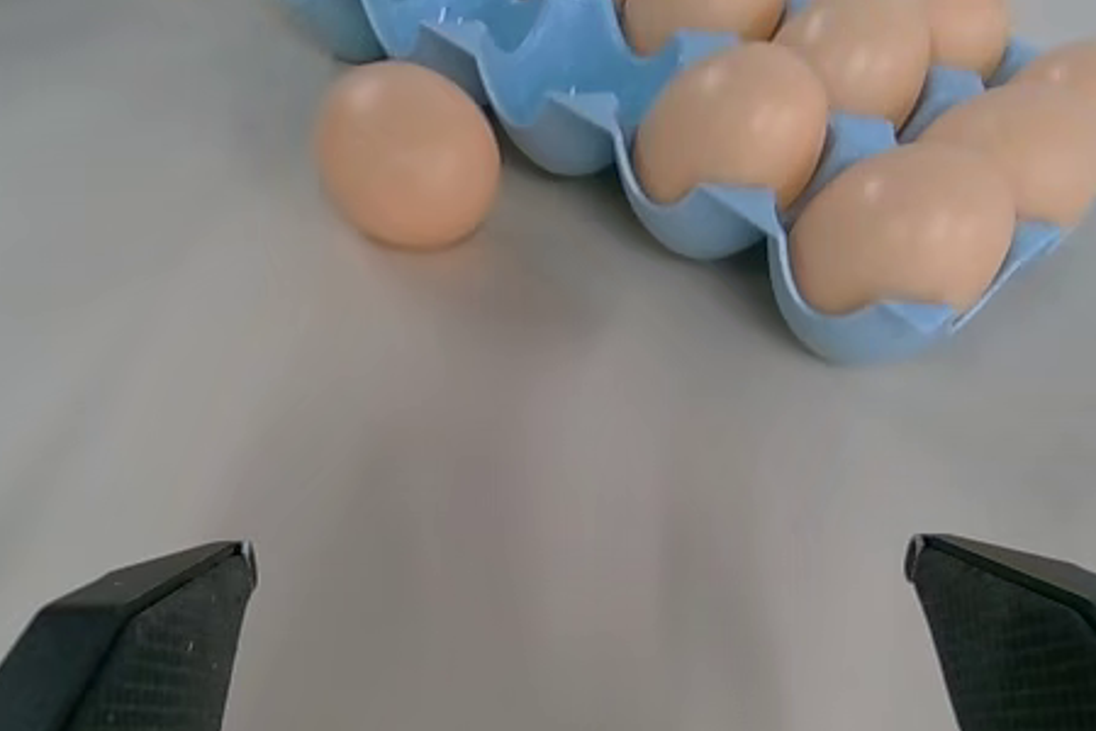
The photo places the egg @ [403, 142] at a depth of 21.9 centimetres.
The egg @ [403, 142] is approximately 4.4 centimetres in width.
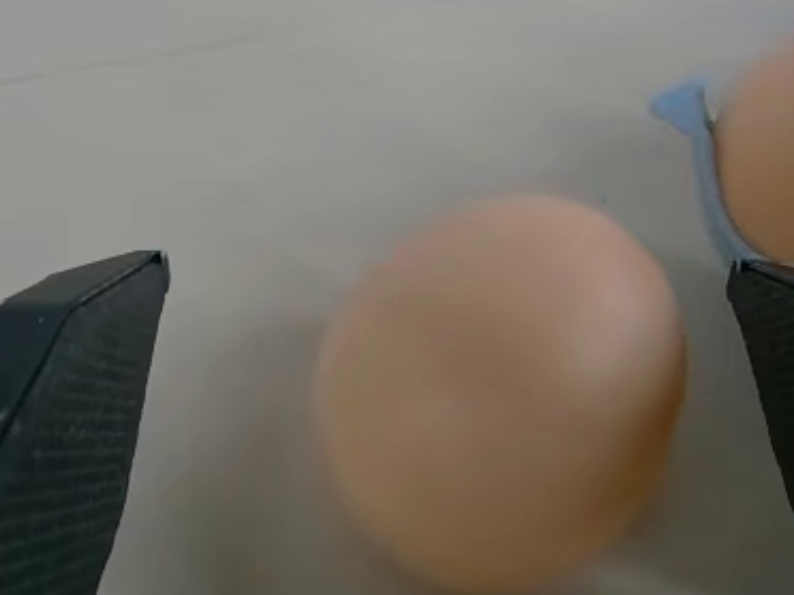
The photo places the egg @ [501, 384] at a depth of 8.8 centimetres.
